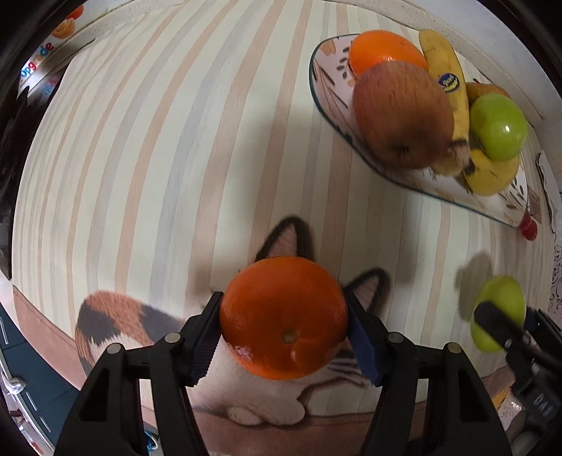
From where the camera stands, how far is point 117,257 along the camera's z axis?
5.03 inches

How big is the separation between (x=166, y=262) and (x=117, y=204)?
0.07 metres

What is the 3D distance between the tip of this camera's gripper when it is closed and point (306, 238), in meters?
0.04

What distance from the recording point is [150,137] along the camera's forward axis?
5.25 inches

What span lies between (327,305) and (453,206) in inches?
5.81

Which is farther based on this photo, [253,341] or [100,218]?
[100,218]

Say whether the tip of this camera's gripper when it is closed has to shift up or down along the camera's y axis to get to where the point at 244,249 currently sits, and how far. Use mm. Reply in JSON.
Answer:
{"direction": "up", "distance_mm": 28}

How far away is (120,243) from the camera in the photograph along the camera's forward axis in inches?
5.07

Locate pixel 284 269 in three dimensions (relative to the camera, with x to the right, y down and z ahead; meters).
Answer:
(0.001, 0.014, 0.093)

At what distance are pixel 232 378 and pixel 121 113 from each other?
24.6cm

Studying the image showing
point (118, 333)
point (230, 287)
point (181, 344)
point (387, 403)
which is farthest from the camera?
point (118, 333)

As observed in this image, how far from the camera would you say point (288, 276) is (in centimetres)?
8.9

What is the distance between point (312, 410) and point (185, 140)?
226 millimetres

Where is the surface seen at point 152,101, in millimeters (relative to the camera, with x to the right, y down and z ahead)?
(-114, -120, 135)

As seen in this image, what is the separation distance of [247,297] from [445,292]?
0.520 feet

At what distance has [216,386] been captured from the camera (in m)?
0.12

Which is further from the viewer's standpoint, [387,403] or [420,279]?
[420,279]

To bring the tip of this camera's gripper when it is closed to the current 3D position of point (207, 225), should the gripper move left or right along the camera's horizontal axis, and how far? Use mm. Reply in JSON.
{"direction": "left", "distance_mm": 48}

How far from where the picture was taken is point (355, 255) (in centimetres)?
13.5

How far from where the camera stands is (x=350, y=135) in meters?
0.11

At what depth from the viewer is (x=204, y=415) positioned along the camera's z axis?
122 millimetres

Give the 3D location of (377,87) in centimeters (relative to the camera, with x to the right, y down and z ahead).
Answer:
(4.6, -7.4, 7.8)

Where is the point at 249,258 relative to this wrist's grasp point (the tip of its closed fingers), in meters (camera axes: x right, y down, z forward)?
(-0.021, -0.022, 0.002)

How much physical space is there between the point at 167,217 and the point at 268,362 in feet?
0.37

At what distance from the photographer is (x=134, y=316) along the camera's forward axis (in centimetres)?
12.5

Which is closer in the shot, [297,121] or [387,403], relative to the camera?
[387,403]

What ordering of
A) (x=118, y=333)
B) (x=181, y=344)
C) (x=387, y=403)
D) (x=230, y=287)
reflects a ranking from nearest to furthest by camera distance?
(x=387, y=403)
(x=181, y=344)
(x=230, y=287)
(x=118, y=333)
